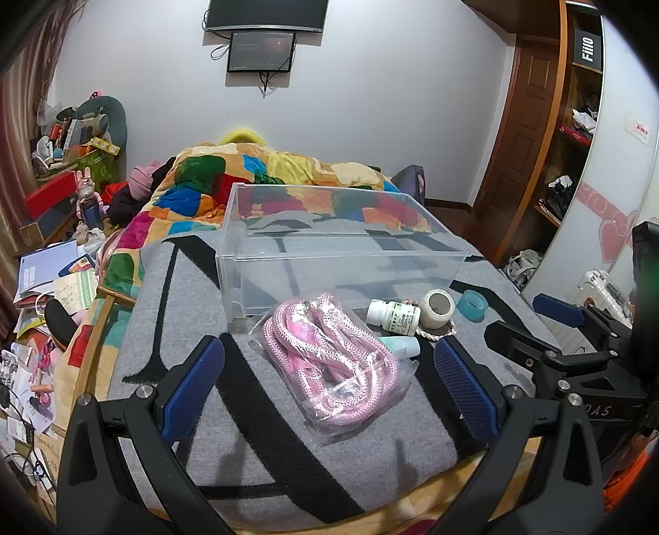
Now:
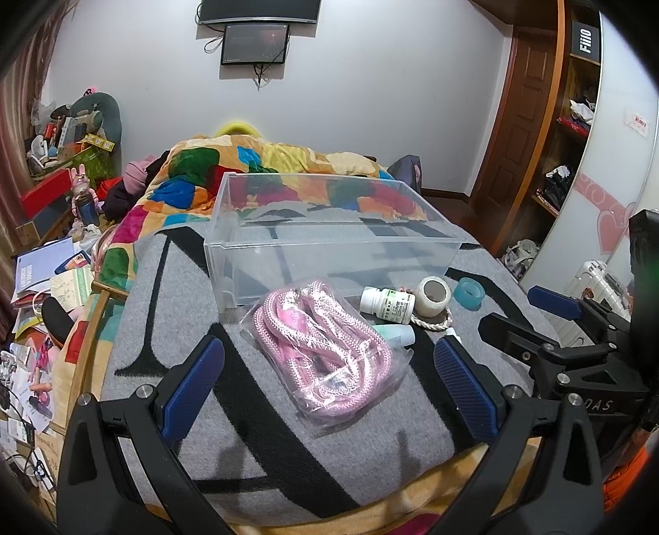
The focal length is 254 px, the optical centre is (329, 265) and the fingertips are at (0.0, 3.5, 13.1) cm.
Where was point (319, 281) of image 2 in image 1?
[328, 293]
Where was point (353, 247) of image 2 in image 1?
[360, 260]
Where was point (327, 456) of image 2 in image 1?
[334, 463]
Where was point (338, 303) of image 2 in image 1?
[347, 315]
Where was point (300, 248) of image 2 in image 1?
[308, 260]
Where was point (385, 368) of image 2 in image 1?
[391, 379]
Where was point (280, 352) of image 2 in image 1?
[289, 362]
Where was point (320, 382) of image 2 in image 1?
[328, 392]
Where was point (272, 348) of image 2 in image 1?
[281, 359]
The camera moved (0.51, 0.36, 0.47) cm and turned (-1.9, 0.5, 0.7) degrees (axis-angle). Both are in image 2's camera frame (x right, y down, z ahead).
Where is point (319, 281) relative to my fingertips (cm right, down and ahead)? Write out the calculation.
Match in image 1: (328, 293)
Lens distortion: small
Corrected for the turn = (328, 293) rotated by (1.9, -0.5, -0.7) degrees = (326, 285)
Shift in x = 326 - 319 = 7 px, too small to triangulate
Depth ≈ 21.0 cm
Right of the camera = (x - centre x) · depth / focal length = (319 - 329) · 21.0 / 254 = -0.8 cm
Down from the camera = (y - centre y) · depth / focal length = (281 - 265) · 21.0 / 254 = 1.3 cm
From the fingertips = (right, down, depth) - fingertips = (-0.8, 1.3, 21.0) - (0.0, 3.5, 13.1) = (-0.8, -2.2, 7.9) cm
If I closed now, would that point be between the fingertips? no
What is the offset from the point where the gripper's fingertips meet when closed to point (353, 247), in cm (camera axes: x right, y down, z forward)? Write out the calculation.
Match in image 1: (360, 260)
Lens distortion: small
Corrected for the turn = (360, 260) rotated by (1.9, -0.5, -0.7) degrees = (358, 251)
Shift in x = 358 - 353 = 5 px, too small to triangulate
Depth ≈ 21.3 cm
Right of the camera = (x - centre x) · depth / focal length = (353 - 329) · 21.3 / 254 = 2.0 cm
Down from the camera = (y - centre y) · depth / focal length = (247 - 265) · 21.3 / 254 = -1.5 cm
From the fingertips = (right, down, depth) - fingertips = (2.0, -1.5, 21.3) - (0.0, 3.5, 13.1) = (2.0, -5.0, 8.2) cm
If I closed now, would that point be between the fingertips? no
